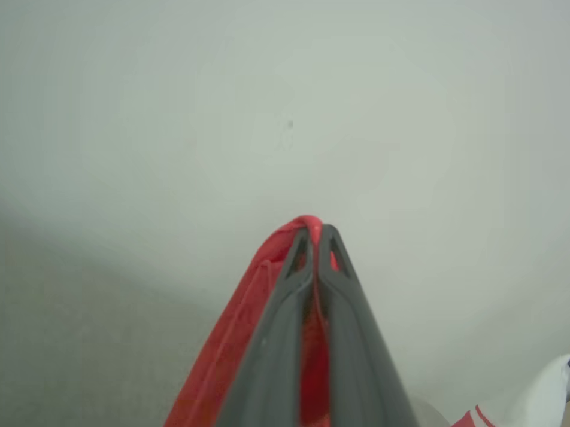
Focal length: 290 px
Operator: Measure how far the spot at x=524, y=348 and the spot at x=443, y=44 are from each other.
A) 34 in
B) 310 in
C) 148 in
D) 71 in
Robot: A
Operator: Distance of the spot at x=190, y=21 from the lens?
A) 21 in
B) 14 in
Robot: B
Operator: Is the spot at x=240, y=191 at less than 9 in from the camera?
A) Yes
B) No
Robot: B
Operator: What's the distance from my viewpoint to the spot at x=524, y=348?
A) 10 in
B) 49 in
C) 29 in
D) 17 in
Robot: C
Operator: What's the distance to the spot at x=100, y=150 from the camera position?
A) 15 in
B) 29 in
Robot: A
